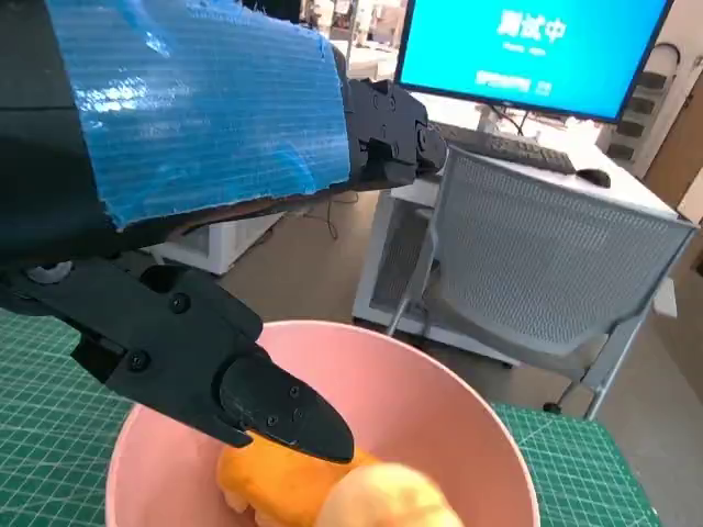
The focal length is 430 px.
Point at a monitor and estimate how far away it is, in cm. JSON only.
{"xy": [567, 57], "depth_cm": 92.9}
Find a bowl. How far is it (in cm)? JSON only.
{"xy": [411, 412], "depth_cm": 29.2}
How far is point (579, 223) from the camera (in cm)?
76.5
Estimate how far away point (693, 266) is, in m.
2.771
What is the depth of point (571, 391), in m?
1.385
